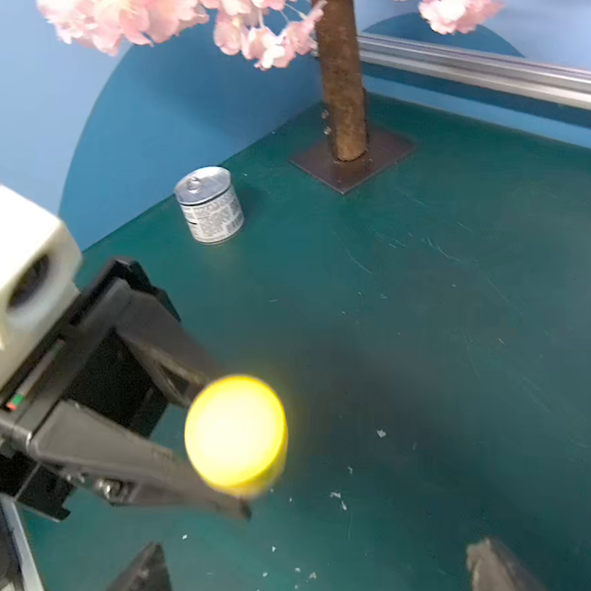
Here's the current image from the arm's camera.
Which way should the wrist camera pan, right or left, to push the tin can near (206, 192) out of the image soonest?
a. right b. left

a.

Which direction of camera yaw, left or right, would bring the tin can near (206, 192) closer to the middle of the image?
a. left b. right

a.

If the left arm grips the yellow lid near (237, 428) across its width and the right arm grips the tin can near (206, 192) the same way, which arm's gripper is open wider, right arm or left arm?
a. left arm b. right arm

b.

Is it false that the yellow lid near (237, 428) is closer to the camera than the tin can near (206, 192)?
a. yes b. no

b.

